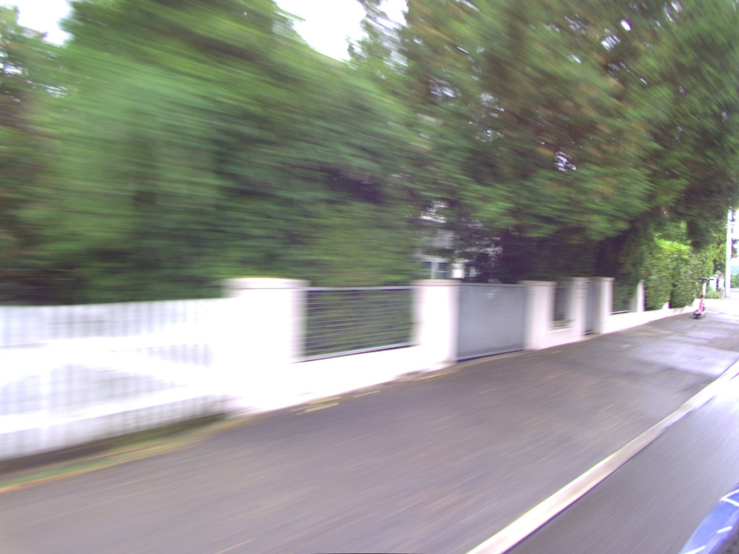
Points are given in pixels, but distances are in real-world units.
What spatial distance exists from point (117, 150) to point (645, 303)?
42.4ft

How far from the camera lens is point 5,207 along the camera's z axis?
9562 millimetres

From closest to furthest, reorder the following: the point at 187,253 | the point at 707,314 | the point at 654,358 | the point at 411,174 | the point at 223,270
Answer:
the point at 223,270, the point at 187,253, the point at 411,174, the point at 654,358, the point at 707,314

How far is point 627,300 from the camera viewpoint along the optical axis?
11742 mm

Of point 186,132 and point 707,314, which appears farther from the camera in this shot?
point 707,314

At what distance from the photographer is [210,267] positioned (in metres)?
4.39

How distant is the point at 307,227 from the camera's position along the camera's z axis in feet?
16.1

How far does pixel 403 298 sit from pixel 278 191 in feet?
7.25

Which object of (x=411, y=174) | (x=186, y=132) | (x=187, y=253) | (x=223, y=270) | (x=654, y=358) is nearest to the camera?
(x=186, y=132)

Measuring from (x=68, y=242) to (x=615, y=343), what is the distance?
9.08m

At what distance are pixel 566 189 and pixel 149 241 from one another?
201 inches

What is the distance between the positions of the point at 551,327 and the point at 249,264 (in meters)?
5.91

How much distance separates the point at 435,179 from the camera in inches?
239

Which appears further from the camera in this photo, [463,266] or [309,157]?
[463,266]

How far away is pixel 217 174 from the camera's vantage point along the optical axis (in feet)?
13.8

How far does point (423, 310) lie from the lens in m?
6.16

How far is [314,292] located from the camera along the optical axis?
4975 mm

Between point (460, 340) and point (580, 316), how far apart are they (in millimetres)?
3811

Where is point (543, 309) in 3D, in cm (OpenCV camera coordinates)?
(308, 55, 812)

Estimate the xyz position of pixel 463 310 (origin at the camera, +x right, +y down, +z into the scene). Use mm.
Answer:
(1376, 468, 6751)

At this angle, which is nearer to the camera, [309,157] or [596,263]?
[309,157]

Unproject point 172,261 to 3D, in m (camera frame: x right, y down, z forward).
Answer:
(-2.05, -0.15, 4.76)

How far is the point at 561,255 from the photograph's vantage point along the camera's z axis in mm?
8658
